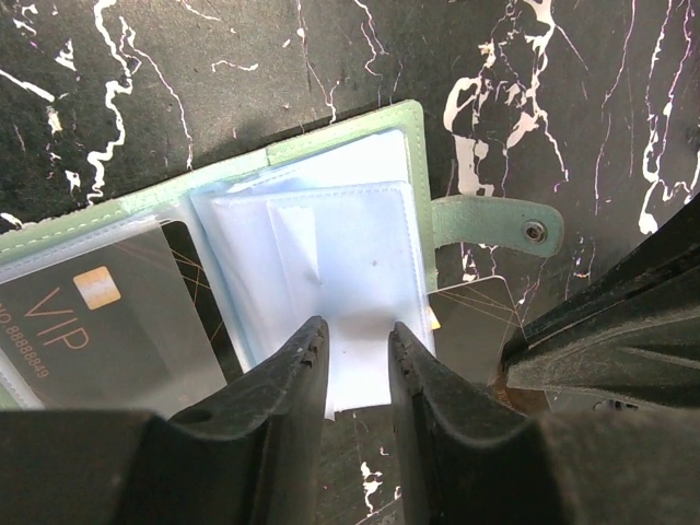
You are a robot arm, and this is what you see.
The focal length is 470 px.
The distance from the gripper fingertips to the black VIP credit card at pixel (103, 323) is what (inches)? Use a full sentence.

The straight-line distance between the gripper tips and the black VIP credit card at pixel (103, 323) is 3 inches.

